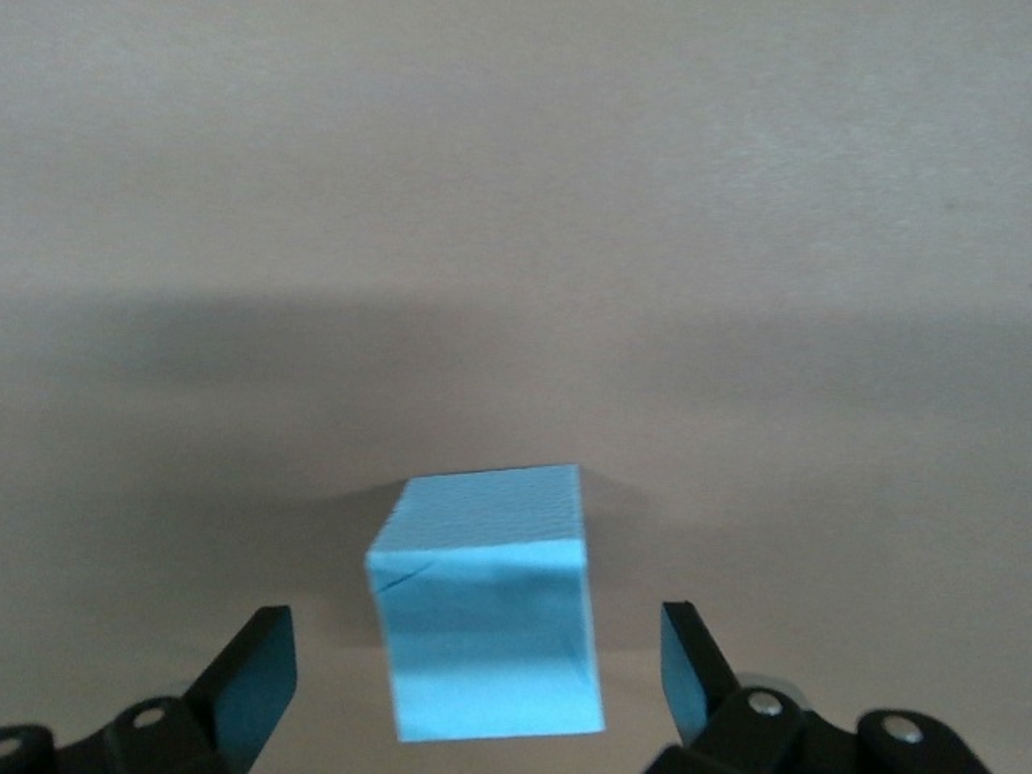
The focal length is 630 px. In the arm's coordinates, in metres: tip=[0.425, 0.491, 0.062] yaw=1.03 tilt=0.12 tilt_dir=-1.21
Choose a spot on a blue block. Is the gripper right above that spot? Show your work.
Blue block: at (478, 557)
Spot straight below the gripper: (479, 616)
Error right in the image ~ 0.000 m
Error up in the image ~ 0.017 m
Image right, in the arm's axes = (cos(yaw), sin(yaw)) = (cos(1.03), sin(1.03)) = (0.515, 0.857)
Image up, in the arm's axes = (-sin(yaw), cos(yaw)) = (-0.857, 0.515)
Move = error right * image right + error up * image up = 0.000 * (0.515, 0.857) + 0.017 * (-0.857, 0.515) = (-0.015, 0.009) m
Target = tip + move = (0.425, 0.491) + (-0.015, 0.009) = (0.410, 0.500) m
Length of the move = sqrt((-0.015)**2 + 0.009**2) = 0.017 m
Lined up (within 0.02 m)? 0.017 < 0.02, so yes
